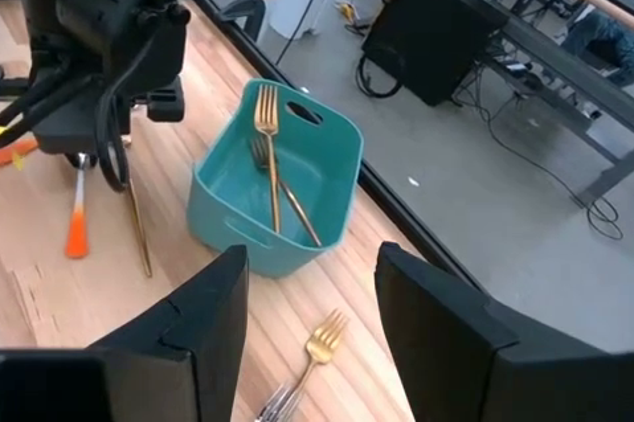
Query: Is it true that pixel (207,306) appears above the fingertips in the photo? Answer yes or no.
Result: No.
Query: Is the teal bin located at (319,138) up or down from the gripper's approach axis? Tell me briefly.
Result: Move down.
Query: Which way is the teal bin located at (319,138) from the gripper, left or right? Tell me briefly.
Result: Hmm, right.
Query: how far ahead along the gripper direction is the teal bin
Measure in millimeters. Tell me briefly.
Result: The teal bin is 405 mm ahead.
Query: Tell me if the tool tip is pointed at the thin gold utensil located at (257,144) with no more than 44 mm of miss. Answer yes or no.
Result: no
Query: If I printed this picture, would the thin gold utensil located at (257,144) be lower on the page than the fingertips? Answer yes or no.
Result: No.
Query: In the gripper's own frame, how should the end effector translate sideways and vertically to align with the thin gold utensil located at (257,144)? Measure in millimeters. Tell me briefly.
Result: Shift 33 mm to the left and 73 mm down.
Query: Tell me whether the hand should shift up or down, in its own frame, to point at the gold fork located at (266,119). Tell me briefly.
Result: Move the gripper down.
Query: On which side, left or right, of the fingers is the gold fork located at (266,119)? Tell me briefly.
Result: Hmm, left.
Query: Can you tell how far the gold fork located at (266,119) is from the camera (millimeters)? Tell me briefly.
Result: Estimated at 490 mm.
